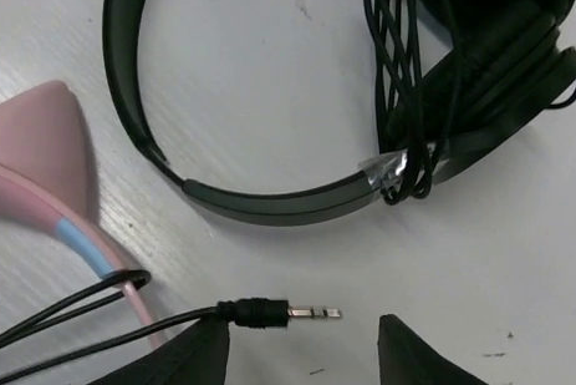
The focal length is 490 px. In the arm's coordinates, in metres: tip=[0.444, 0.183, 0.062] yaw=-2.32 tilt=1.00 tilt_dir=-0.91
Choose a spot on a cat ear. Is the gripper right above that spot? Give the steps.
Cat ear: at (34, 133)
Going straight down, the gripper lands at: (281, 322)
Error right in the image ≈ -0.090 m
Error up in the image ≈ 0.065 m
Image right, in the arm's axes = (cos(yaw), sin(yaw)) = (cos(-2.32), sin(-2.32)) = (-0.681, -0.732)
Image up, in the arm's axes = (-sin(yaw), cos(yaw)) = (0.732, -0.681)
Move = error right × image right + error up × image up = -0.090 × (-0.681, -0.732) + 0.065 × (0.732, -0.681) = (0.109, 0.022) m
Goal = tip + move = (0.444, 0.183) + (0.109, 0.022) = (0.553, 0.205) m
Length of the move = √(0.109² + 0.022²) = 0.111 m
Lined up (within 0.02 m)? 0.111 ≥ 0.02, so no
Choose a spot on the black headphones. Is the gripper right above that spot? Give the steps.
Black headphones: at (443, 118)
Going straight down, the gripper lands at: (281, 322)
Error right in the image ≈ 0.043 m
Error up in the image ≈ 0.066 m
Image right, in the arm's axes = (cos(yaw), sin(yaw)) = (cos(-2.32), sin(-2.32)) = (-0.681, -0.732)
Image up, in the arm's axes = (-sin(yaw), cos(yaw)) = (0.732, -0.681)
Move = error right × image right + error up × image up = 0.043 × (-0.681, -0.732) + 0.066 × (0.732, -0.681) = (0.019, -0.076) m
Goal = tip + move = (0.444, 0.183) + (0.019, -0.076) = (0.463, 0.107) m
Length of the move = √(0.019² + (-0.076)²) = 0.078 m
Lined up (within 0.02 m)? 0.078 ≥ 0.02, so no
